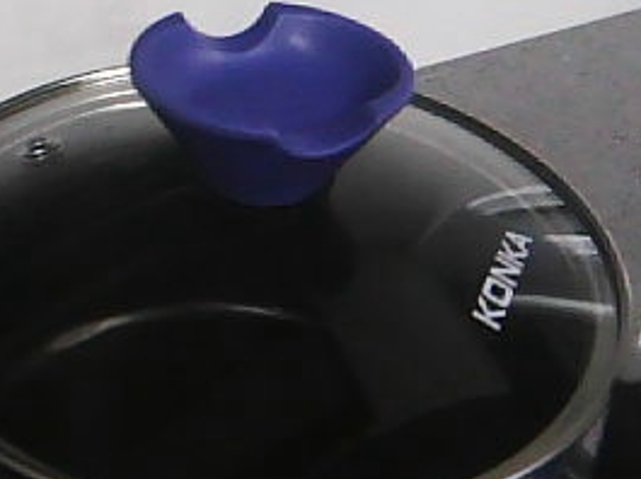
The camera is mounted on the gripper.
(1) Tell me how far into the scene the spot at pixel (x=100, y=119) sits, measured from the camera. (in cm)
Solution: 31.6 cm
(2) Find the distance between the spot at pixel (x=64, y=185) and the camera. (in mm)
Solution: 293 mm
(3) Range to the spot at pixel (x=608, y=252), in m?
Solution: 0.287 m
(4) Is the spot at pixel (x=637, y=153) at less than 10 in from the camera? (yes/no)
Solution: No
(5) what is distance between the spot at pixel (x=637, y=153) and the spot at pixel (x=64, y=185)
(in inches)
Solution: 15.9 in
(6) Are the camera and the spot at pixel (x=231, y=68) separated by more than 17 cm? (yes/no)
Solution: Yes
